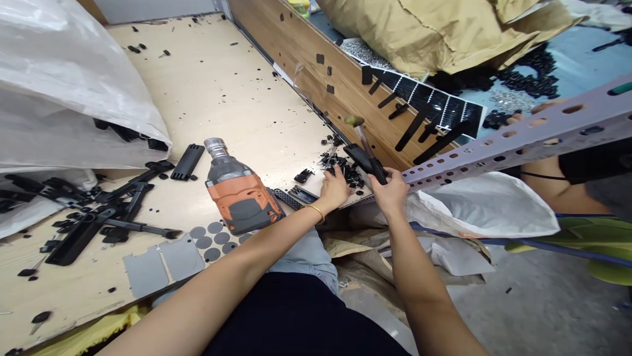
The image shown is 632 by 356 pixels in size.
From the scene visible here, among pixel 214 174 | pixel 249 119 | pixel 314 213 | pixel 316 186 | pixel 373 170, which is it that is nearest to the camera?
pixel 214 174

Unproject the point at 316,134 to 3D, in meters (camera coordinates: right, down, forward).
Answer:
(-0.001, -0.168, 0.511)

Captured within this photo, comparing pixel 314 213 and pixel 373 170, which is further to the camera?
pixel 373 170

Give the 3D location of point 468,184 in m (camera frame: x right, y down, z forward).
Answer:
(0.512, 0.029, 0.614)

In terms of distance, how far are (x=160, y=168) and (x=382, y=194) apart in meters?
0.515

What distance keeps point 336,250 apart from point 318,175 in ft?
1.008

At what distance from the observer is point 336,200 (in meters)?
0.346

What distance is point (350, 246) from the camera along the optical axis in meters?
0.520

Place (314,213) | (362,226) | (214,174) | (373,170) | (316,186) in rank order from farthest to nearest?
(362,226) → (316,186) → (373,170) → (314,213) → (214,174)

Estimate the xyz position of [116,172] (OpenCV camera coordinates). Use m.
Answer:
(-0.510, -0.017, 0.402)

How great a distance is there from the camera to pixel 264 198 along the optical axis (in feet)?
0.655

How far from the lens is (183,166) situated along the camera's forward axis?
1.302ft

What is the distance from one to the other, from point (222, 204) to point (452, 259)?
2.644 feet

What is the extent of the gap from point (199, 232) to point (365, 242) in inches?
22.45

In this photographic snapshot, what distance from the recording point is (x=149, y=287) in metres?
0.326

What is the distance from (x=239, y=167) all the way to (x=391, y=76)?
0.573 metres

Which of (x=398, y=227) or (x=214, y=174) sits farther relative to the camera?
(x=398, y=227)

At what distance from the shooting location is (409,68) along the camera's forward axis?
542 mm

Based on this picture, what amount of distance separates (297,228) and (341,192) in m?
0.141

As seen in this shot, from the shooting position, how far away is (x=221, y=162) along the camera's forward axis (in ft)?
0.670

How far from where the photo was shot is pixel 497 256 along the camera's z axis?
119.2 centimetres

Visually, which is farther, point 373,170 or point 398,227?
point 373,170

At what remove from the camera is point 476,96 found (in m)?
0.650
